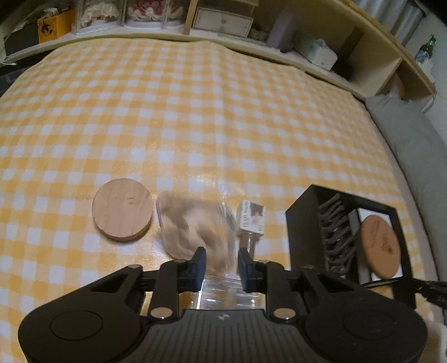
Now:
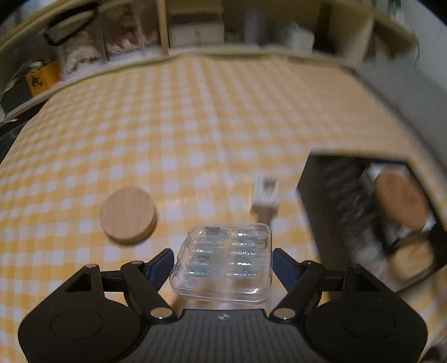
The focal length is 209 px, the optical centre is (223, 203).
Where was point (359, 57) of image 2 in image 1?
[374, 91]
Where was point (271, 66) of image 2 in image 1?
[287, 76]
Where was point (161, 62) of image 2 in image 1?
[179, 41]
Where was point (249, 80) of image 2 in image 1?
[262, 85]
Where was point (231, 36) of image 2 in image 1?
[256, 34]
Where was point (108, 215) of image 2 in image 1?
[94, 200]
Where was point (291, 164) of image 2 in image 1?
[286, 185]
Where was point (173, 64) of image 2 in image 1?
[191, 47]
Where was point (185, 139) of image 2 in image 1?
[187, 133]
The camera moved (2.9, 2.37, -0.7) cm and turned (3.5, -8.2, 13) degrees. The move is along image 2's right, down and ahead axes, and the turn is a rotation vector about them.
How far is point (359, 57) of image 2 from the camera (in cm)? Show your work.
In image 1: (374, 91)
Lens distortion: too large to triangulate
Depth ≈ 50.9 cm
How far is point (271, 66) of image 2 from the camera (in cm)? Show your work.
In image 1: (287, 76)
Lens distortion: too large to triangulate
Depth ≈ 45.8 cm
